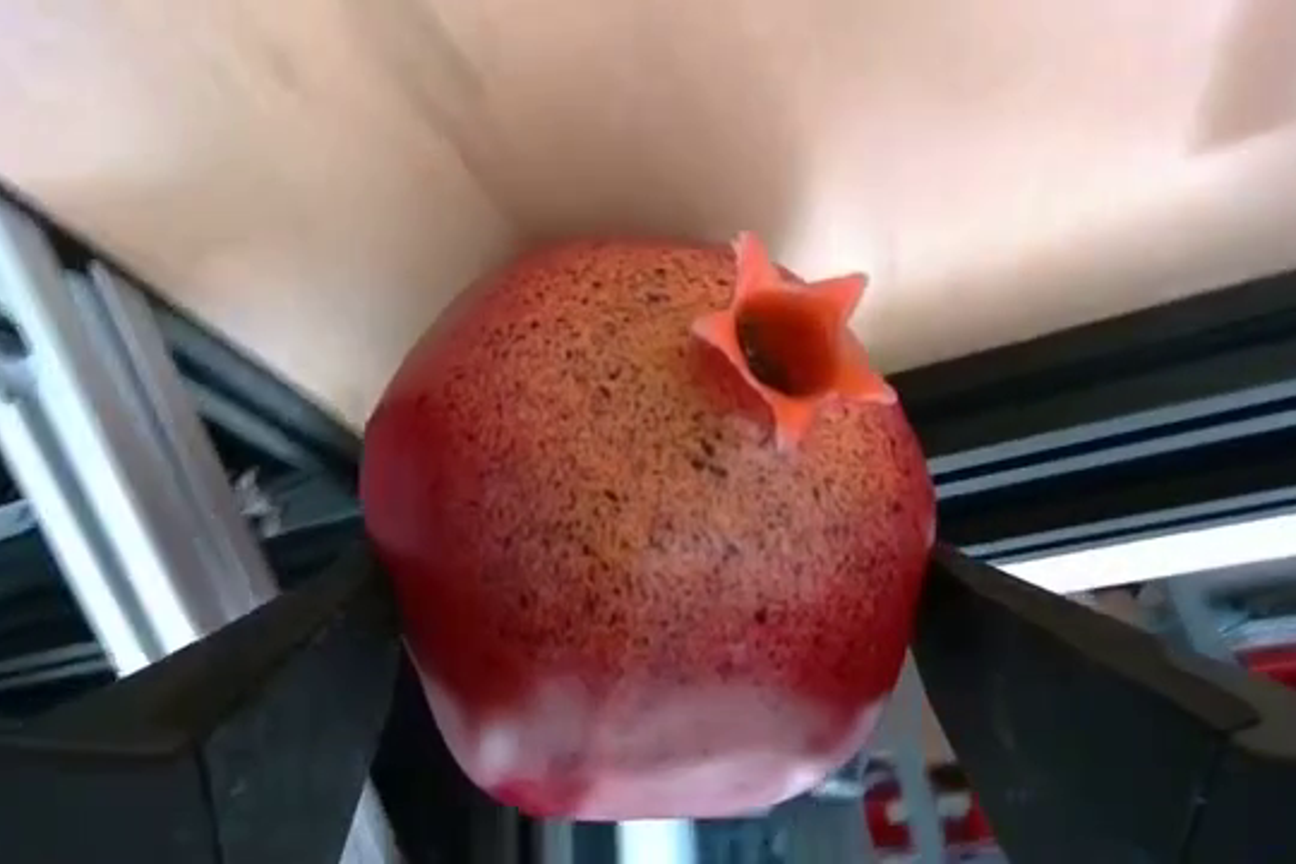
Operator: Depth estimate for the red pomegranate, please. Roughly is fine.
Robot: About 8 cm.
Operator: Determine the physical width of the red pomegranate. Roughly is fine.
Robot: About 7 cm.
